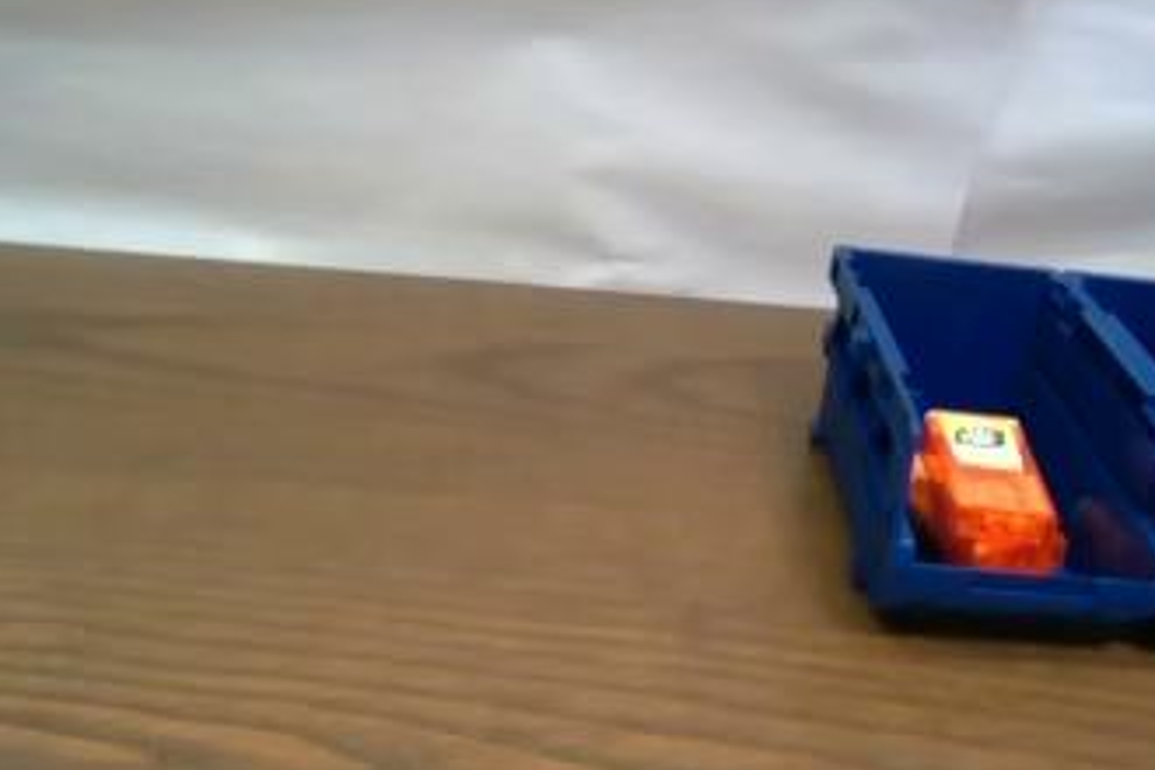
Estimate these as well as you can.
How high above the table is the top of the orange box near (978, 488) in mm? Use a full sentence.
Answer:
Measured up from the table, the highest point of the orange box near (978, 488) is at 54mm.
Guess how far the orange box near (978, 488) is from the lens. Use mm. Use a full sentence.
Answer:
The distance between the lens and the orange box near (978, 488) is 394mm.
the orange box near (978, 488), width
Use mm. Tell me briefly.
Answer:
Width-wise, the orange box near (978, 488) comes in at 47mm.
